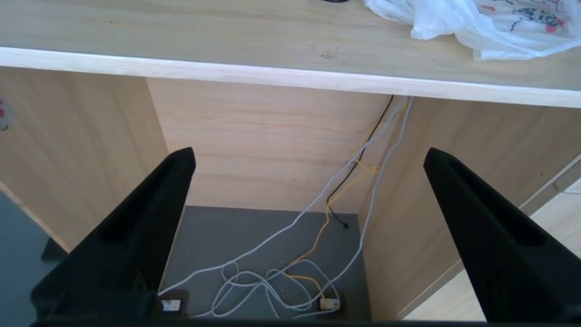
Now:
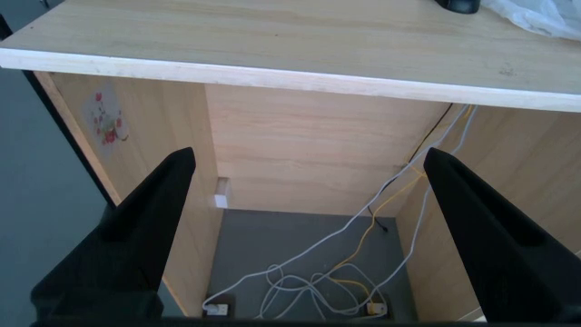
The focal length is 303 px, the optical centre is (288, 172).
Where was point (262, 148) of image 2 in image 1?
[213, 144]
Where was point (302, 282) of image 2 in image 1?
[257, 278]
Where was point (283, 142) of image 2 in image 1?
[233, 137]
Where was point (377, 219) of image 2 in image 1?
[336, 215]
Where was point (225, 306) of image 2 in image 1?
[178, 302]
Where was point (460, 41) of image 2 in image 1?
[306, 26]
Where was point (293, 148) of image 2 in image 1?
[243, 144]
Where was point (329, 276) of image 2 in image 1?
[284, 272]
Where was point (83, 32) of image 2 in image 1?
out of view
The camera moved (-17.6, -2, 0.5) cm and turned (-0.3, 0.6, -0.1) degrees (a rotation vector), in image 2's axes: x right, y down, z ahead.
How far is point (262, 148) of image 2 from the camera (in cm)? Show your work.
Same point in image 1: (213, 144)
Lens distortion: small
Corrected for the turn = (213, 144) rotated by (0.3, -0.6, 0.1) degrees = (210, 142)
Disparity in x = 210 − 262 = -52 px
Pixels from centre = 210 − 288 = -78 px
Depth = (focal length × move right − pixels from centre × move ahead) / disparity = (303 × (-17.6) − (-78) × 0.5) / (-52) = (-5332.8 − (-39)) / (-52) = -5293.8 / (-52) = 101.8 cm
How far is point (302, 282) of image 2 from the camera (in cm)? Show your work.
Same point in image 1: (257, 278)
Lens distortion: small
Corrected for the turn = (257, 278) rotated by (0.3, -0.6, 0.1) degrees = (254, 276)
Disparity in x = 254 − 302 = -48 px
Pixels from centre = 254 − 288 = -34 px
Depth = (focal length × move right − pixels from centre × move ahead) / disparity = (303 × (-17.6) − (-34) × 0.5) / (-48) = (-5332.8 − (-17)) / (-48) = -5315.8 / (-48) = 110.7 cm
